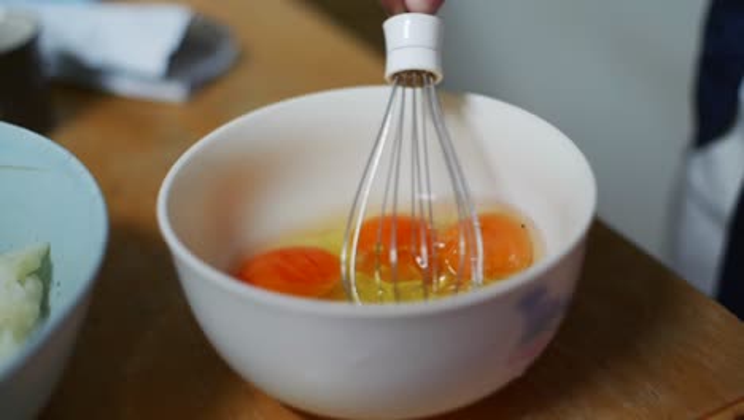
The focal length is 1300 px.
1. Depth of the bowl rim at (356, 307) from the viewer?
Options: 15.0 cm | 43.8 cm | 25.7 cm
43.8 cm
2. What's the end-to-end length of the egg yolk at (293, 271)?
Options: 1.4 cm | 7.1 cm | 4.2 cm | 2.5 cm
4.2 cm
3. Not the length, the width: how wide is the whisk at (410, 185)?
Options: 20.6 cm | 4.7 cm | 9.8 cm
4.7 cm
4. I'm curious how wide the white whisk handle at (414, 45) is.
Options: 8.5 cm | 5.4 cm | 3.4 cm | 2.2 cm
2.2 cm
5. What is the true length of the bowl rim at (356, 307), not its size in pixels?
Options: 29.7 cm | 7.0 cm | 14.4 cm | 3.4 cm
14.4 cm
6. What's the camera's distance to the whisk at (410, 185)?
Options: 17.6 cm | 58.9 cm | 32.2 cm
58.9 cm
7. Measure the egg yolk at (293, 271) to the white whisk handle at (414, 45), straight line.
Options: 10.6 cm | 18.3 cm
10.6 cm
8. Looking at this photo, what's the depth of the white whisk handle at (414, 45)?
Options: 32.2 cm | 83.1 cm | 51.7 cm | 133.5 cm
51.7 cm
